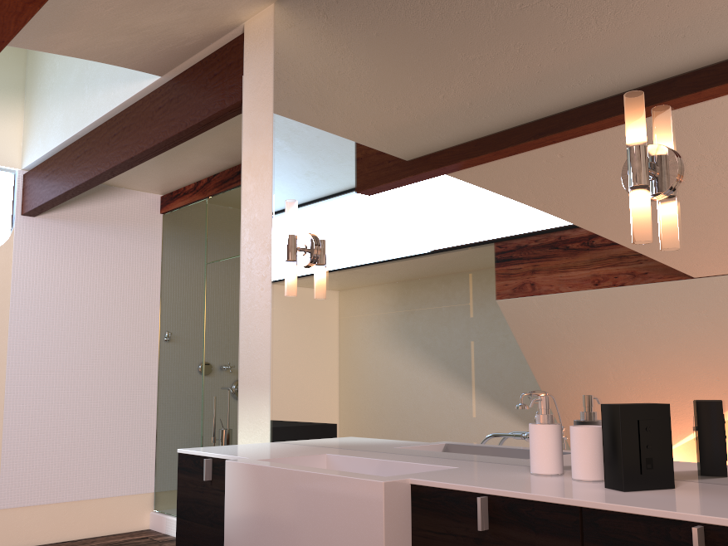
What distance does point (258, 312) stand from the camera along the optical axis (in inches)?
108

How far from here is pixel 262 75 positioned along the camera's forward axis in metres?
2.92

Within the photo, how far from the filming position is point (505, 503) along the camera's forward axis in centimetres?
139

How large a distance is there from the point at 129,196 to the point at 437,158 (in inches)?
157

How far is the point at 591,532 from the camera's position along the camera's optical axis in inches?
49.2

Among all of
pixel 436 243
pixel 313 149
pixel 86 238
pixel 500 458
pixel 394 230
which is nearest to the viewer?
pixel 500 458

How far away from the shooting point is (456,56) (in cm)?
213

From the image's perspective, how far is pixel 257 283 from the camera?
9.05ft

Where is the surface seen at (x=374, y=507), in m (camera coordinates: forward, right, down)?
(1.53, 0.02, 0.50)

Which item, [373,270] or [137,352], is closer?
[373,270]

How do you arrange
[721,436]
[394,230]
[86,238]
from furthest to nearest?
1. [86,238]
2. [394,230]
3. [721,436]

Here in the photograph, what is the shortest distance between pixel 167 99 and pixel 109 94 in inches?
26.9

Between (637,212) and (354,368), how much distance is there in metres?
1.04

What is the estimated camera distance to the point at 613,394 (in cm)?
163

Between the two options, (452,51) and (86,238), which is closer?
(452,51)

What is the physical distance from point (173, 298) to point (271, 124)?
9.57ft

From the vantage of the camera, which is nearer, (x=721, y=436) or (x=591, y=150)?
(x=721, y=436)

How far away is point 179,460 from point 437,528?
1096 mm

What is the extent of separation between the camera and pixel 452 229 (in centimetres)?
204

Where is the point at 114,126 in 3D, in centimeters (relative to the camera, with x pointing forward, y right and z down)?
(398, -133, -78)

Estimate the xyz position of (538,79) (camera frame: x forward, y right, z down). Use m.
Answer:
(1.90, 0.45, -0.49)

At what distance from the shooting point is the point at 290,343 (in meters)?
2.54

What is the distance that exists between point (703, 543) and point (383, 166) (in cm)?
148
